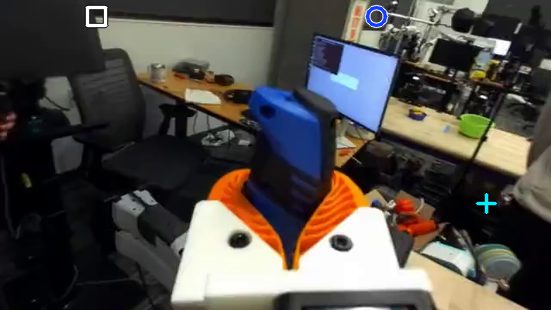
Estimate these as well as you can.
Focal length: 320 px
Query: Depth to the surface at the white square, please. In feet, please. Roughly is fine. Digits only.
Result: 6
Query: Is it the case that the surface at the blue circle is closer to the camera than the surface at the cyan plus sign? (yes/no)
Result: no
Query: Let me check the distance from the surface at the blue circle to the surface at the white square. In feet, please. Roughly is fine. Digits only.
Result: 15
